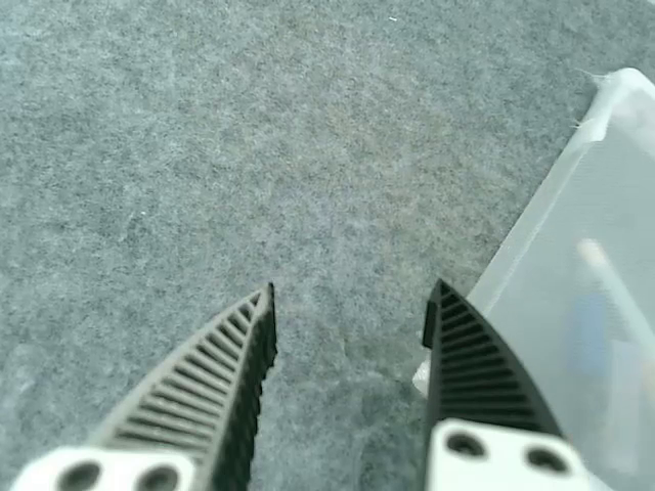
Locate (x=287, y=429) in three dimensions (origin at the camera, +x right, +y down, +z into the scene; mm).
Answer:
(-16, 74, 190)

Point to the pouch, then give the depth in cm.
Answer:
(583, 266), 24.8 cm

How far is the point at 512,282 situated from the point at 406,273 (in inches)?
2.23

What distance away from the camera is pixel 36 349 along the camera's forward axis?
0.583 feet

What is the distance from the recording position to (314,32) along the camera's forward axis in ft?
0.830

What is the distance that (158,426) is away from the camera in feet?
0.269

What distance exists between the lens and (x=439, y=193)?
240 mm

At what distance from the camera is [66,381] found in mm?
177

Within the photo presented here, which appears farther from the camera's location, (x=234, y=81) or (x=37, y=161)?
(x=234, y=81)

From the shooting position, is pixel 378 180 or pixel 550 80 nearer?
pixel 378 180

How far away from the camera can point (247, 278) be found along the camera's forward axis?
0.204 meters

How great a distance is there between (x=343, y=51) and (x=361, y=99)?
0.031 meters

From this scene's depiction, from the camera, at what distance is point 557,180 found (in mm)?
261

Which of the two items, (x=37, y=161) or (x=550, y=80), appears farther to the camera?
(x=550, y=80)

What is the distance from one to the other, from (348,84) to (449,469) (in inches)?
8.40

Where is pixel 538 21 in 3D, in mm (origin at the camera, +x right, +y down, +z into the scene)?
(136, -144, 297)

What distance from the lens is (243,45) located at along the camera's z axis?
24.0cm
